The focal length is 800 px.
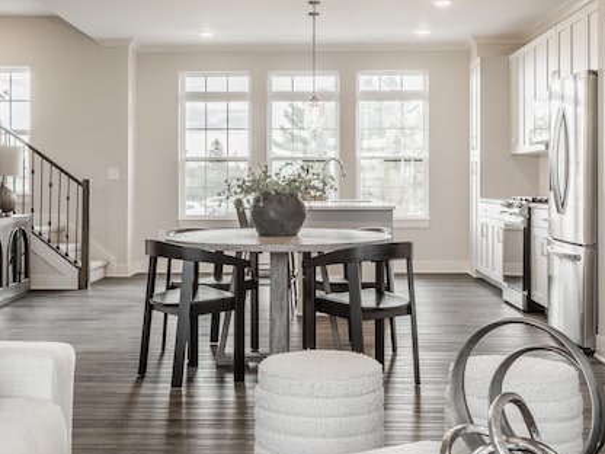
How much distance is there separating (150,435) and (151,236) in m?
6.58

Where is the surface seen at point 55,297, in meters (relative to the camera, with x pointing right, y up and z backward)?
(-2.38, -0.68, -7.77)

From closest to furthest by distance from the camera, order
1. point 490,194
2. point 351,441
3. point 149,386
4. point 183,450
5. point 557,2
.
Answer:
point 351,441
point 183,450
point 149,386
point 557,2
point 490,194

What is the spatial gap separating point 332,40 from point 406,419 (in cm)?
631

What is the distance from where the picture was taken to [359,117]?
9728 millimetres

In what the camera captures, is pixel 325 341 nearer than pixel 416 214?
Yes

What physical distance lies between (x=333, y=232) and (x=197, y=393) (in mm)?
1371

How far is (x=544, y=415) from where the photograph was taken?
2097 millimetres

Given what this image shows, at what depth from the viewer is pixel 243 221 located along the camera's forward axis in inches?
255

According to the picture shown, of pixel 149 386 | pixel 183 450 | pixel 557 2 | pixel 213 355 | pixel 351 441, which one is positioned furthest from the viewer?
pixel 557 2

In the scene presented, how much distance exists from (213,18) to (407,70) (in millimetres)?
2740

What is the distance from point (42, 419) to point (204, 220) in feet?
25.3

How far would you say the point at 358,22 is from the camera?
818 cm

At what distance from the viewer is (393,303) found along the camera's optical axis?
168 inches

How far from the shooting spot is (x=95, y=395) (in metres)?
4.11

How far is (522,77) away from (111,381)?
5724mm

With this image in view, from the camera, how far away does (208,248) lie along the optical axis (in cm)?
415

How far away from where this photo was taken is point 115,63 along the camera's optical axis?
938 cm

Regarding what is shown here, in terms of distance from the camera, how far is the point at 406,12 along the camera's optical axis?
7695 millimetres

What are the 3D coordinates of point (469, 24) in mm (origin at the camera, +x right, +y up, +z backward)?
(1740, 2120, -8293)

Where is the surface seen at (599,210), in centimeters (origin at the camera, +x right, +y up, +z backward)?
(188, 11, -501)

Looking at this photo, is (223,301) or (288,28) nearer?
(223,301)

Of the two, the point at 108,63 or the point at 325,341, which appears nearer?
the point at 325,341
